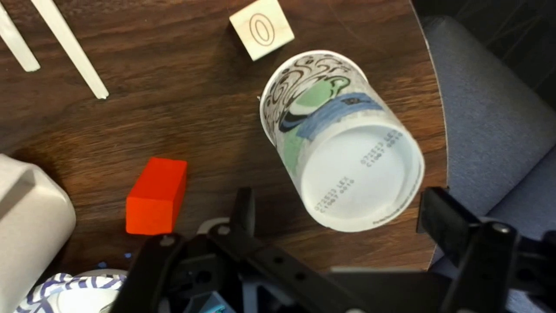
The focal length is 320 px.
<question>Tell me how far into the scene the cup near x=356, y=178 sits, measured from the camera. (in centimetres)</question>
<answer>Approximately 15.6 cm</answer>
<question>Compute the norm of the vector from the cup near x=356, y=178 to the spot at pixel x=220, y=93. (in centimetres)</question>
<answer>Approximately 13.2 cm</answer>
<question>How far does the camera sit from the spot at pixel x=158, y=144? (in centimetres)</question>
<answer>Approximately 25.4 cm</answer>
